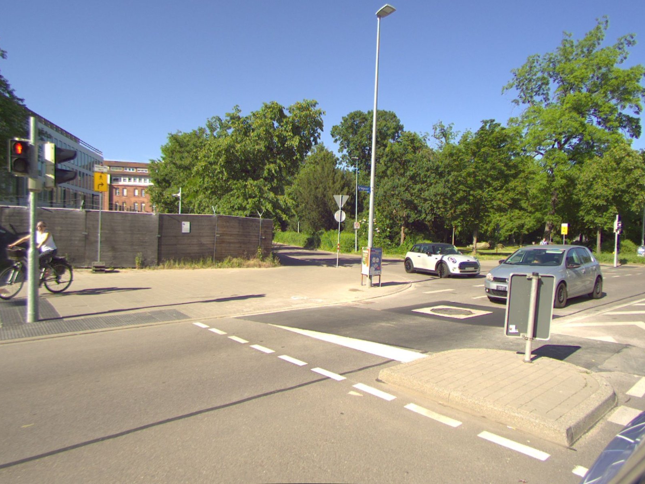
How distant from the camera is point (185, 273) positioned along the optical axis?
14.3 meters

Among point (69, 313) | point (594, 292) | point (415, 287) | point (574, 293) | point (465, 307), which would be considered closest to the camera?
point (69, 313)

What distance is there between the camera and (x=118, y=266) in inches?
589

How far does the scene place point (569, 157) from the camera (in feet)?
121

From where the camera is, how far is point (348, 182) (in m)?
51.5

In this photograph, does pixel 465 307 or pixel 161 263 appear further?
pixel 161 263

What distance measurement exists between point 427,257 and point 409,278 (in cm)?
209

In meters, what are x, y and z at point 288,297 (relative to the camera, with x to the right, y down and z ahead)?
(-0.89, 1.39, 10.35)

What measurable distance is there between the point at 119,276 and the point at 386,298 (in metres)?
8.64

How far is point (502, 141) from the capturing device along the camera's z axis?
35.4 m

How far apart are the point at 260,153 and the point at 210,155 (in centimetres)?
241

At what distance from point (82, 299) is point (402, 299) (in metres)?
7.68

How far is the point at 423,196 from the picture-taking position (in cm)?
3456

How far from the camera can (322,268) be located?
62.1ft

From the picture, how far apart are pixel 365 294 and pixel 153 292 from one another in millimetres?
5676

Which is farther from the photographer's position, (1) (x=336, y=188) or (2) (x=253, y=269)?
(1) (x=336, y=188)

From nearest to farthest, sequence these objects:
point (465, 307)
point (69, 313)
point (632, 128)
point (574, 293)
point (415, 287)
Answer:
point (69, 313)
point (465, 307)
point (574, 293)
point (415, 287)
point (632, 128)

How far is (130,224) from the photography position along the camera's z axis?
1504cm

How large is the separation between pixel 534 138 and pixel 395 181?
575 inches

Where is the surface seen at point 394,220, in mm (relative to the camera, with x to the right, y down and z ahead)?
(7219, -2113, 40932)

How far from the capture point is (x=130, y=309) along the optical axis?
8.08 meters

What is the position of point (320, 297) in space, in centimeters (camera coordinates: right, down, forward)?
(-6, 142, 1057)

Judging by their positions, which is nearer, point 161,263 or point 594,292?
point 594,292
